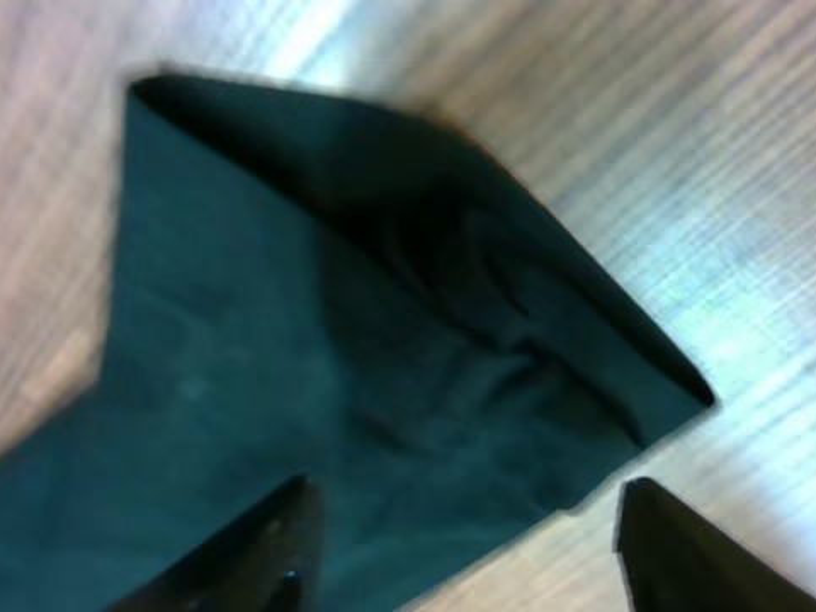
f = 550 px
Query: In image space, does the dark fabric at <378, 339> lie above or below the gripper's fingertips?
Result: above
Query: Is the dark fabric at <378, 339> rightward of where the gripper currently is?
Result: no
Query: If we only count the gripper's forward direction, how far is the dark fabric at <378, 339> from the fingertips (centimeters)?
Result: 7.4
